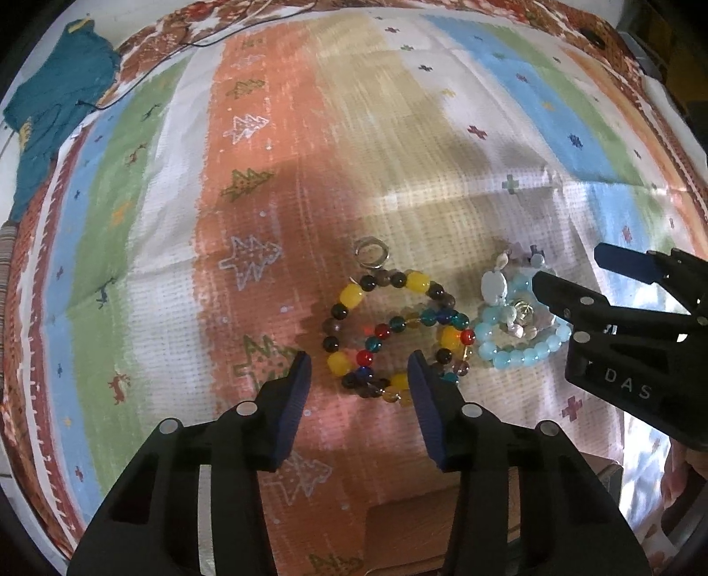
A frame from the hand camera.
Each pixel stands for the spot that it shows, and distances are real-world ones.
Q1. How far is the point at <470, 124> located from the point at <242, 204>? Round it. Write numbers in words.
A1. nineteen centimetres

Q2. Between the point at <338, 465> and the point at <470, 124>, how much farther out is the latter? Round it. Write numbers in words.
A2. five centimetres

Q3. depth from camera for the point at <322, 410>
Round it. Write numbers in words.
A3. fourteen centimetres

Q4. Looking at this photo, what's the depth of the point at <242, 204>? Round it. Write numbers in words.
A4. seventeen centimetres

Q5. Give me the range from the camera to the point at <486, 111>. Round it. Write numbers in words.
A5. nineteen centimetres

